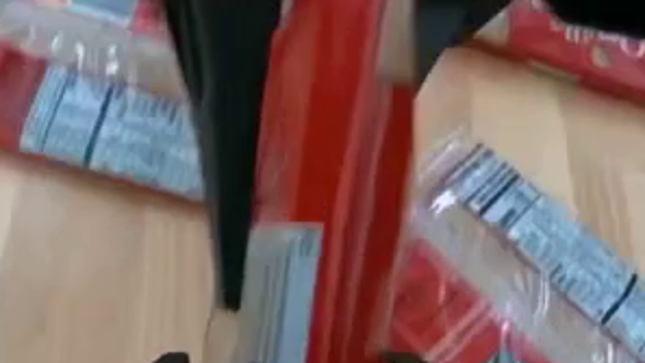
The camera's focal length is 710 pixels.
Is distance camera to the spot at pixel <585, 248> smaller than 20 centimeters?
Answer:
no
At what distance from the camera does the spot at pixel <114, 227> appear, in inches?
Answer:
approximately 9.8 inches
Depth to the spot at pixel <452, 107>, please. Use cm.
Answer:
approximately 33.6 centimeters
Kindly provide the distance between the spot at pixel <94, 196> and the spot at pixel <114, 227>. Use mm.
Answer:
approximately 14 millimeters
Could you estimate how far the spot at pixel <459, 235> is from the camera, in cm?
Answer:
approximately 28.2 centimeters
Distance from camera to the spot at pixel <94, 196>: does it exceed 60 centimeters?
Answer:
no
